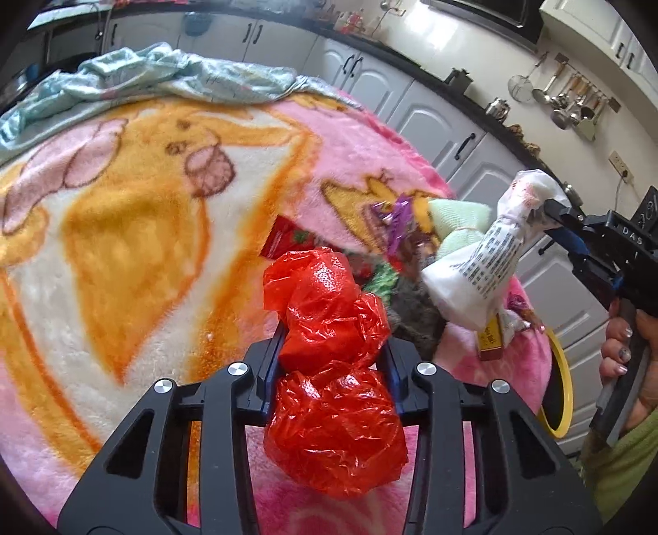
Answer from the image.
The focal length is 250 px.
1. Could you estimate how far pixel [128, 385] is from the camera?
approximately 8.7 cm
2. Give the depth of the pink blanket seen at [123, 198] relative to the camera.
approximately 14.3 cm
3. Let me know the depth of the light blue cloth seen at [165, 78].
approximately 24.1 cm
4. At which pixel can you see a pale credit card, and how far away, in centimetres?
not found
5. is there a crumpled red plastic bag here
yep
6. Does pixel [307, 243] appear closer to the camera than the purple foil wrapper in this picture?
yep
